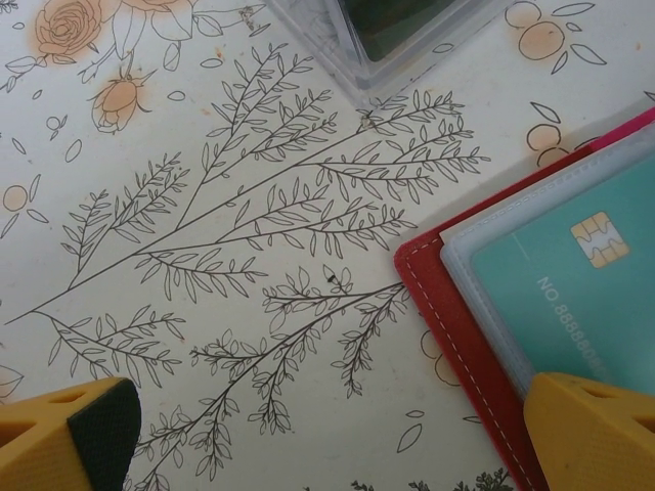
how much to nudge the hand left or right for the teal credit card at (567, 281)
I need it in cm. Answer: Right 5.6 cm.
